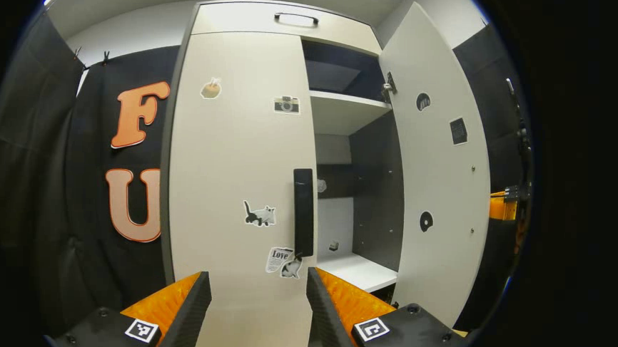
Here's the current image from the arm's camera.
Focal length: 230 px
<question>Tell me the distance from the viewpoint to the spot at [280, 185].</question>
<answer>385 mm.</answer>
<question>What's the distance to the spot at [218, 330] from the camera position?</question>
<answer>312 mm.</answer>
<question>Estimate how far from the lens the spot at [140, 14] is.</question>
<answer>988 mm.</answer>
<question>How much distance separates the camera from the spot at [91, 171]?</question>
<answer>695 mm.</answer>
<question>Estimate how far from the lens the spot at [350, 65] is.</question>
<answer>608 mm.</answer>
<question>From the camera, how far is the spot at [83, 228]?</question>
<answer>649 mm.</answer>
<question>how far away is the spot at [140, 14] from the spot at [280, 185]</question>
<answer>2005 mm.</answer>
<question>Estimate depth: the spot at [280, 171].</question>
<answer>389 mm.</answer>
